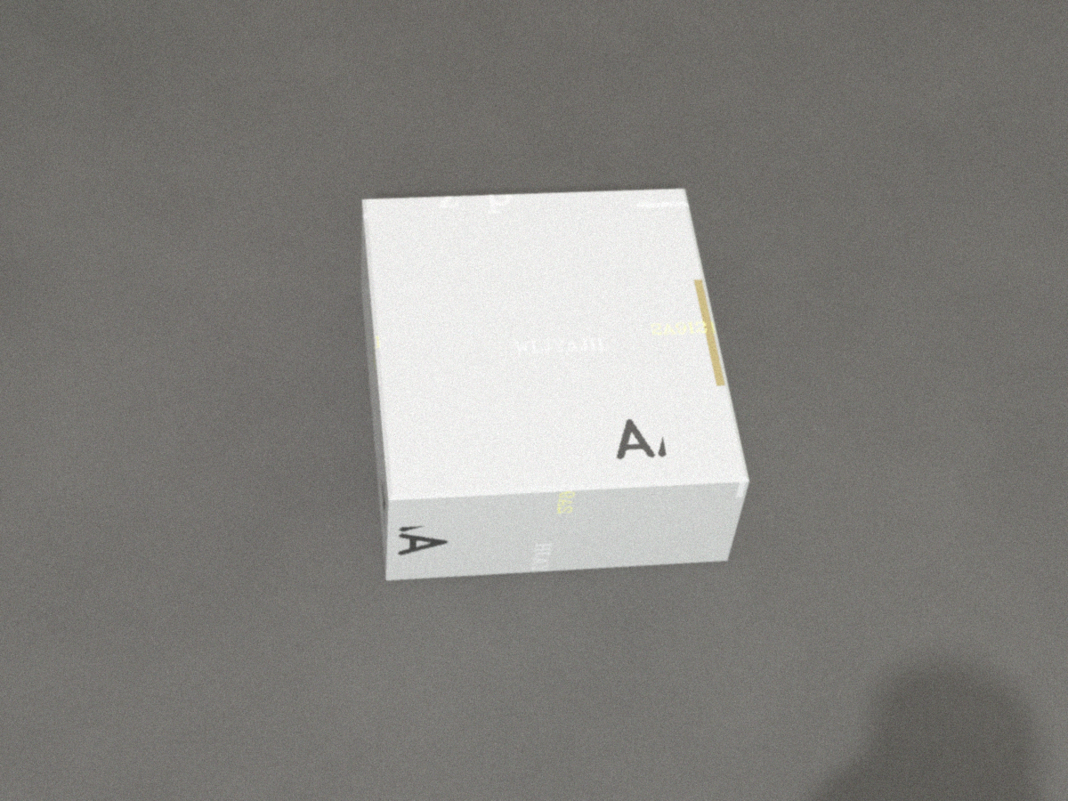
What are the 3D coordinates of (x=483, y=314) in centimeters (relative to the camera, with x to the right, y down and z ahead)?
(-1.0, -1.7, 40.7)

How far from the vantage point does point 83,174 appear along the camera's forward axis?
0.462 meters

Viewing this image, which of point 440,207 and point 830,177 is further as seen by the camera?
point 830,177

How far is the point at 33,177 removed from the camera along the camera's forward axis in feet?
1.510

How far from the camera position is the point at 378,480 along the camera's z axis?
16.17 inches

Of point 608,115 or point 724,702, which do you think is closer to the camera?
point 724,702

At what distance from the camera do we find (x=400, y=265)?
413 millimetres

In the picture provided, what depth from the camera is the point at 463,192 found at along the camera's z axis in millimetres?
468

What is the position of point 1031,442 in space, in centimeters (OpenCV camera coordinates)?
(10.8, 0.9, 43.5)

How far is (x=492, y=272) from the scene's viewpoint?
0.414 metres

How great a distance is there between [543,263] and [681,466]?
0.057 m

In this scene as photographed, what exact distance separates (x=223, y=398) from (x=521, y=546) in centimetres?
7.6

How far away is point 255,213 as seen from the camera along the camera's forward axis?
45.9cm

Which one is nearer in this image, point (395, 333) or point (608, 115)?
point (395, 333)

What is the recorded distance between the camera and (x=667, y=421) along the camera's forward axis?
393 millimetres

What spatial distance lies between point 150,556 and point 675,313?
0.117 m

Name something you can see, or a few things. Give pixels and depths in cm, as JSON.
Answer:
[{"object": "box", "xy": [546, 384], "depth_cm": 39.7}]

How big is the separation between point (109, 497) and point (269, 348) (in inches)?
1.98
